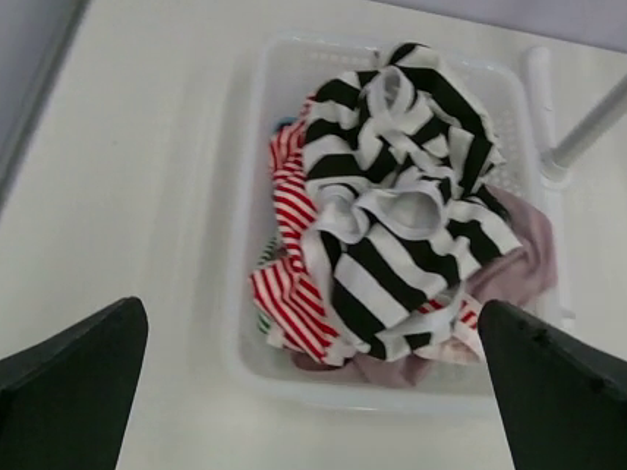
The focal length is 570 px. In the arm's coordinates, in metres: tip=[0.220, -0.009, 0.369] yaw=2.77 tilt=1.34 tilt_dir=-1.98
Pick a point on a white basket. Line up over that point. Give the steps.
White basket: pixel (299, 62)
Spot straight below the gripper: (252, 460)
Error right in the image ≈ 0.016 m
Error up in the image ≈ 0.355 m
Image right, in the arm's axes = (cos(yaw), sin(yaw)) = (cos(2.77), sin(2.77)) = (-0.932, 0.363)
Image up, in the arm's axes = (-sin(yaw), cos(yaw)) = (-0.363, -0.932)
Move = error right × image right + error up × image up = 0.016 × (-0.932, 0.363) + 0.355 × (-0.363, -0.932) = (-0.144, -0.325) m
New position = tip + move = (0.220, -0.009) + (-0.144, -0.325) = (0.076, -0.334) m
Distance to move = √((-0.144)² + (-0.325)²) = 0.355 m
Lined up already (within 0.02 m)? 0.355 ≥ 0.02, so no
